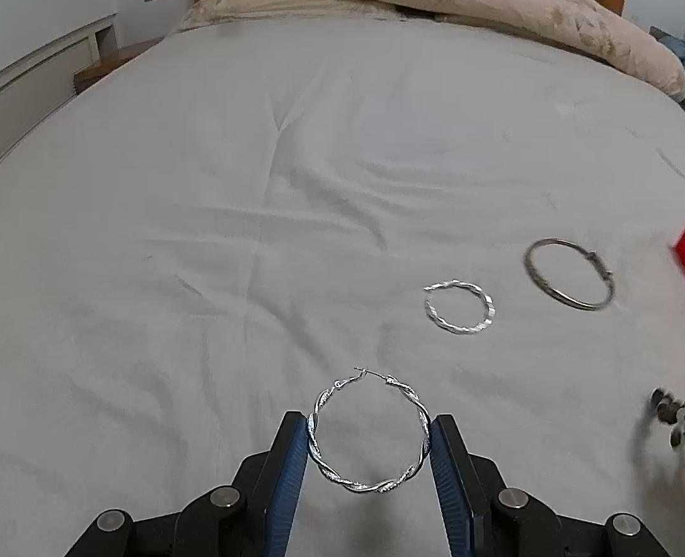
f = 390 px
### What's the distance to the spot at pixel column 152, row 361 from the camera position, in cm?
Maybe 18.8 cm.

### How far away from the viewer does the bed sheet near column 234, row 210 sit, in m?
Roughly 0.278 m.

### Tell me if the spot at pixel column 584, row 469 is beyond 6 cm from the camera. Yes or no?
yes

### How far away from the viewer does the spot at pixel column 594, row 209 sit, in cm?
28.9 cm, roughly.

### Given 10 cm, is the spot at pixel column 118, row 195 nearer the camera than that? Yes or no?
no

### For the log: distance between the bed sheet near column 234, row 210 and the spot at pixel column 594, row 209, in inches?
I'd say 11.8 in.

